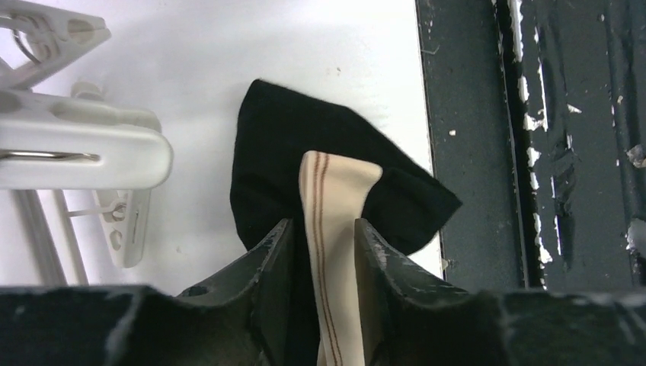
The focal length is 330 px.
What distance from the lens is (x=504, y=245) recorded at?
0.595 ft

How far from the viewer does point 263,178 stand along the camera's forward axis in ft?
0.563

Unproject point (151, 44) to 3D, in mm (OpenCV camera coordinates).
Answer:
(-109, -86, 200)

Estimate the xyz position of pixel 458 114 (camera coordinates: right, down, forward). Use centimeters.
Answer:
(7.3, -3.9, 18.5)

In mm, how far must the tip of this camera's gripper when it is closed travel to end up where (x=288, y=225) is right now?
23

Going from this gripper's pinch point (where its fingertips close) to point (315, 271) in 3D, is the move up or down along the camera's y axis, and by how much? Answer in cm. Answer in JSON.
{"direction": "down", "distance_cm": 1.9}

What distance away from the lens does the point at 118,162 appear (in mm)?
71

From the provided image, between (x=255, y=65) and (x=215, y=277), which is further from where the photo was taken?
(x=255, y=65)

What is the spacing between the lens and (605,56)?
15.6cm

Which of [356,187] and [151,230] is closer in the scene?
[356,187]

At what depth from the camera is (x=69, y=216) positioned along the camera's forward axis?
209mm

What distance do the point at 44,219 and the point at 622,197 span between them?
0.834ft

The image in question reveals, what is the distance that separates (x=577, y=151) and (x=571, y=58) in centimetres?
4.5

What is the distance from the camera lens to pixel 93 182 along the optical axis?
2.76 inches

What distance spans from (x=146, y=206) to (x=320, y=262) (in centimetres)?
12.4

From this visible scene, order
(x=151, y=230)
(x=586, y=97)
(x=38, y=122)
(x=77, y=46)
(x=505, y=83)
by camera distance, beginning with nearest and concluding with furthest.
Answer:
(x=38, y=122), (x=77, y=46), (x=586, y=97), (x=505, y=83), (x=151, y=230)

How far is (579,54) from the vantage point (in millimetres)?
158

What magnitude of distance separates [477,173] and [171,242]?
0.184 metres

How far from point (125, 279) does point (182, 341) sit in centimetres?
20.9

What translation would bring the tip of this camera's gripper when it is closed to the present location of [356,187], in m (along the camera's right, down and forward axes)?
(0.015, -0.017, 0.004)

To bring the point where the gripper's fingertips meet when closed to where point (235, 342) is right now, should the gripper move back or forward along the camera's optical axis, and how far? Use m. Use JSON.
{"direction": "back", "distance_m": 0.098}

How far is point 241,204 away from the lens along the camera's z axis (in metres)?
0.174

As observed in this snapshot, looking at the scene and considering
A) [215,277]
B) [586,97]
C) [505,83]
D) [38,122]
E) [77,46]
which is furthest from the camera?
[505,83]

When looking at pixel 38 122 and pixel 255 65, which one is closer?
pixel 38 122

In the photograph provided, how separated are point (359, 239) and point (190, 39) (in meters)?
0.163

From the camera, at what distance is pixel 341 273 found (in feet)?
0.492

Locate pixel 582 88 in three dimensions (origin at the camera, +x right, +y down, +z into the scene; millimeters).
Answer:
(123, -46, 158)
